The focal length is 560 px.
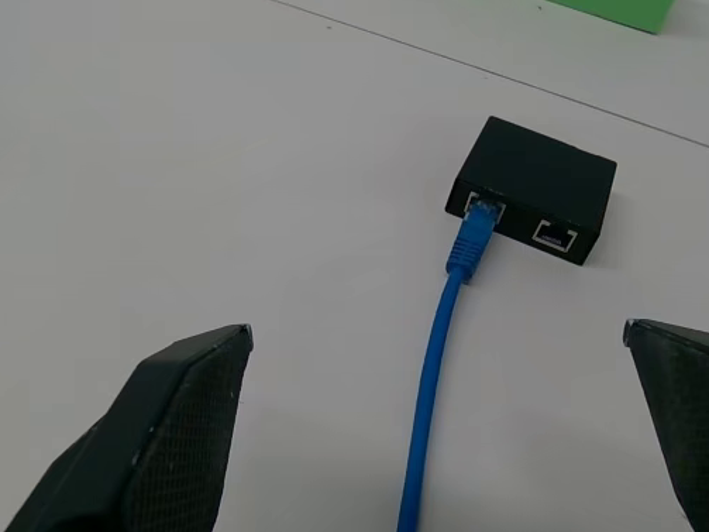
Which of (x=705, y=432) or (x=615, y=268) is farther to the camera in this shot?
(x=615, y=268)

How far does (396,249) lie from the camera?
0.18m

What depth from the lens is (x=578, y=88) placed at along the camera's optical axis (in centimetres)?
25.4

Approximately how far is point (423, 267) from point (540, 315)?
3.9 centimetres

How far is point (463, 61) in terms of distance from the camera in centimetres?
26.0

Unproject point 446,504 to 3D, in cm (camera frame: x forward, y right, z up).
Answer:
(12.8, 2.2, -5.6)

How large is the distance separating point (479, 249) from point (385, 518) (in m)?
0.08

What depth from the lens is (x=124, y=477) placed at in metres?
0.06

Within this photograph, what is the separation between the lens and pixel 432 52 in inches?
10.39

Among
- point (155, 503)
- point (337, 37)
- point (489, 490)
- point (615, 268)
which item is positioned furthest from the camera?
point (337, 37)

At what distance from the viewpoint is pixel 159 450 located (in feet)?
0.21

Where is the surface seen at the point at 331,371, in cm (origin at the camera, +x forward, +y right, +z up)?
(14.7, -0.6, -2.8)

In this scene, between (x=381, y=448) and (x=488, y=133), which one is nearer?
(x=381, y=448)

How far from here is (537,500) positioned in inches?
5.05

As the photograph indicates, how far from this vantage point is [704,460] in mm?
75

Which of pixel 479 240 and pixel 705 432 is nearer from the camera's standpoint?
pixel 705 432

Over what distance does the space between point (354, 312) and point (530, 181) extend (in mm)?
73

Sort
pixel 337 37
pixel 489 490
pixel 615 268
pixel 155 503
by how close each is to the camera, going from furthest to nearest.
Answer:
pixel 337 37
pixel 615 268
pixel 489 490
pixel 155 503

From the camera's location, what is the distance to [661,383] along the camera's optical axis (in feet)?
0.29

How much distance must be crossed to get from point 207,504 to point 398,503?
2.43 inches

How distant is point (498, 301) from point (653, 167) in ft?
0.34

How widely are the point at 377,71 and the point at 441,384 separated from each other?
0.506ft

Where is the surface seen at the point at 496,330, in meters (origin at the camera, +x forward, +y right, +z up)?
(0.162, 0.042, -0.019)
